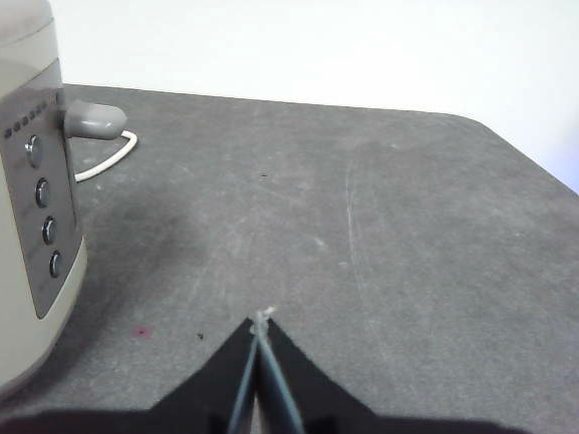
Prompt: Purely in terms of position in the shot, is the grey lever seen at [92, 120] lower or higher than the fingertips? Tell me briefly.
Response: In the shot, the grey lever seen at [92, 120] appears higher than the fingertips.

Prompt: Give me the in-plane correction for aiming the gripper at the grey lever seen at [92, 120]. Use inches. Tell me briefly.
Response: Move 3.6 inches left and 1.7 inches up.

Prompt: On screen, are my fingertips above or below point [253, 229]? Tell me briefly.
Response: The fingertips appear below point [253, 229] in the frame.

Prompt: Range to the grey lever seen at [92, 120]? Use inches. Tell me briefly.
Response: It's roughly 9.4 inches from the lens.

